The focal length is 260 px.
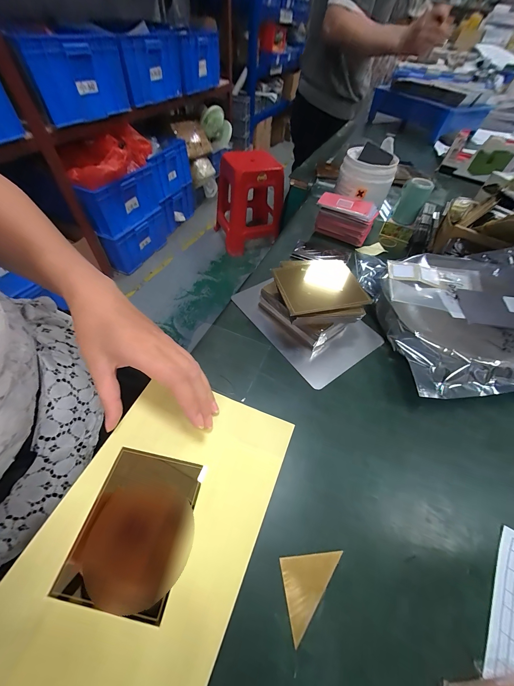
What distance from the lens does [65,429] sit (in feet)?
1.03

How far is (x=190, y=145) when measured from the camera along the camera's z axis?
167.2 centimetres

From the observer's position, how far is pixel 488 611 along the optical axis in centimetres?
18.6

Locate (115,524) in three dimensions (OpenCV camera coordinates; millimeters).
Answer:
(-112, 143, 203)

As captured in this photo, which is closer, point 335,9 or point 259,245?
point 335,9

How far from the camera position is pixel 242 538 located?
20.4 cm

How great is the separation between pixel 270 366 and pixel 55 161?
1268 millimetres

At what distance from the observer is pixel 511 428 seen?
10.74 inches

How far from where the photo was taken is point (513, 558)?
7.97 inches

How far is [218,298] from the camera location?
54.71 inches

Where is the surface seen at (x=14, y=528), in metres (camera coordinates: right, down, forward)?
(-0.260, 0.199, 0.275)

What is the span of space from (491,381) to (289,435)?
0.723ft

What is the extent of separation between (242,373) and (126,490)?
0.492 ft

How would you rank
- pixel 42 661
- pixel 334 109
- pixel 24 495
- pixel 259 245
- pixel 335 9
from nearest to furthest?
pixel 42 661 → pixel 24 495 → pixel 335 9 → pixel 334 109 → pixel 259 245

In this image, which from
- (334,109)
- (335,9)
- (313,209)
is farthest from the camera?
(334,109)

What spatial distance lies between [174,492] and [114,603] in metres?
0.07

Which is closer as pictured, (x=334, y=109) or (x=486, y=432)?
(x=486, y=432)

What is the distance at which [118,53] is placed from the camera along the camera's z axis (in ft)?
3.65

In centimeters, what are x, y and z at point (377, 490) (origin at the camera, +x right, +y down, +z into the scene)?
(10.8, 13.2, 22.9)

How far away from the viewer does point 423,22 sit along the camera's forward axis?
23.90 inches

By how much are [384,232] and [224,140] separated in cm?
206.8

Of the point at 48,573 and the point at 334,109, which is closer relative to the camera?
the point at 48,573

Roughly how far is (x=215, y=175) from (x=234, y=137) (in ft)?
1.27
